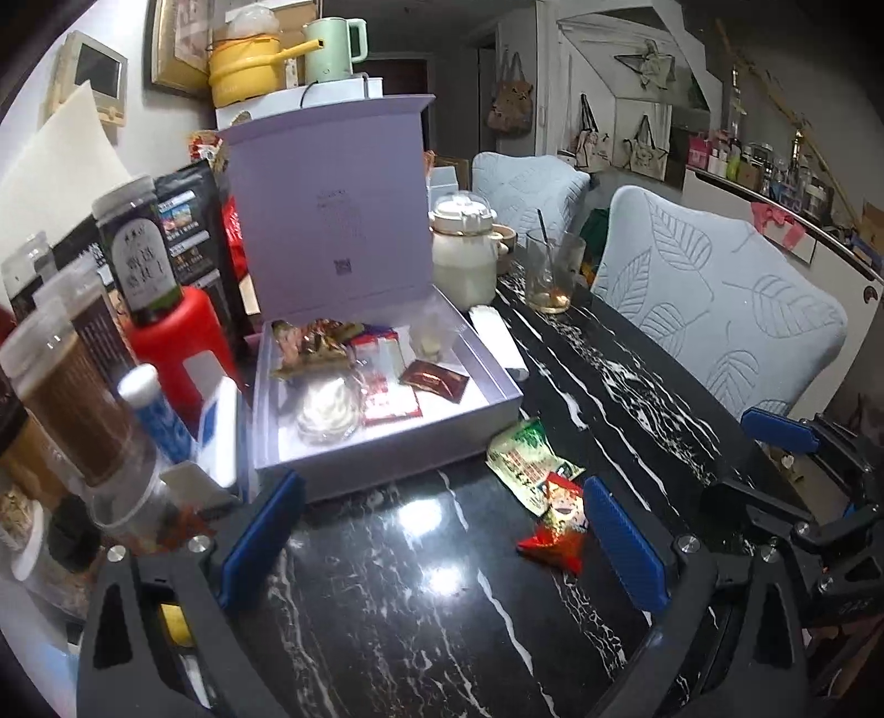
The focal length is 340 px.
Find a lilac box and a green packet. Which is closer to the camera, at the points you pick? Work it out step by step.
Lilac box: at (330, 188), depth ≈ 32.3 cm
Green packet: at (520, 452), depth ≈ 28.0 cm
Depths: 28.0 < 32.3
Closer: green packet
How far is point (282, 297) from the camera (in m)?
0.36
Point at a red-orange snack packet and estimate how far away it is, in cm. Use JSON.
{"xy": [557, 542], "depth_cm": 20.3}
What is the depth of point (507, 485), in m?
0.27
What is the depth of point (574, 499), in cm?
22.0
